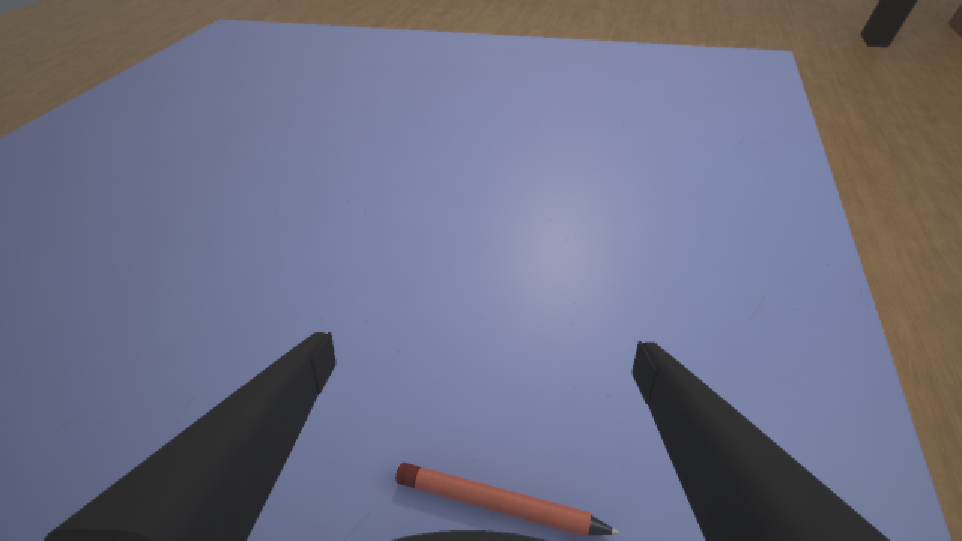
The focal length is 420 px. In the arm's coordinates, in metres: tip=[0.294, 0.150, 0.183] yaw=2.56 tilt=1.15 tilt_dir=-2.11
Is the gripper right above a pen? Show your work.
Pen: pixel (502, 501)
Going straight down, the gripper lands at: (495, 452)
Offset right in the image ≈ 0.004 m
Offset up in the image ≈ -0.026 m
Image right, in the arm's axes = (cos(yaw), sin(yaw)) = (cos(2.56), sin(2.56)) = (-0.836, 0.549)
Image up, in the arm's axes = (-sin(yaw), cos(yaw)) = (-0.549, -0.836)
Move = offset right · image right + offset up · image up = 0.004 · (-0.836, 0.549) + (-0.026) · (-0.549, -0.836) = (0.011, 0.024) m
Target = tip + move = (0.294, 0.150) + (0.011, 0.024) = (0.305, 0.174) m
Distance to move = √(0.011² + 0.024²) = 0.026 m
Lined up (within 0.02 m)? 0.026 ≥ 0.02, so no
